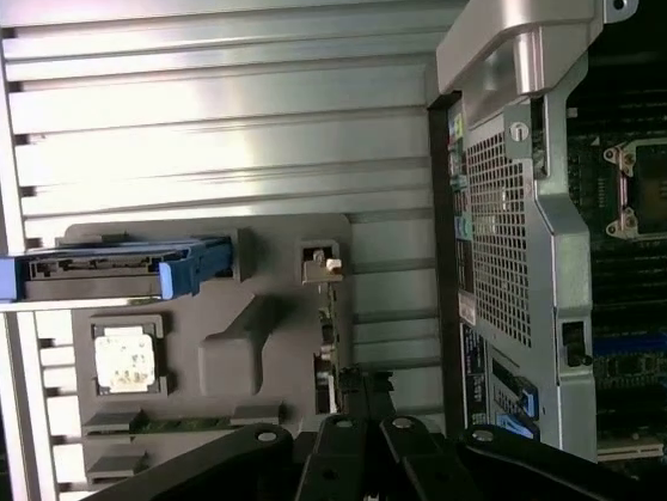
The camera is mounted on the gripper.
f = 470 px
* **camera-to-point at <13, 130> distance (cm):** 36.2
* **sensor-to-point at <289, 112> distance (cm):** 36.1
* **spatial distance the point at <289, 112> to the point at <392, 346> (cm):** 19.9
